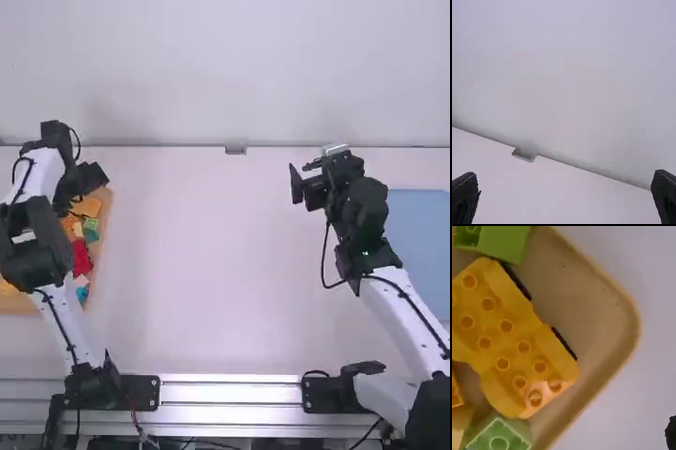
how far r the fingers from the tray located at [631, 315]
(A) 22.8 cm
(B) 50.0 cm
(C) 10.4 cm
C
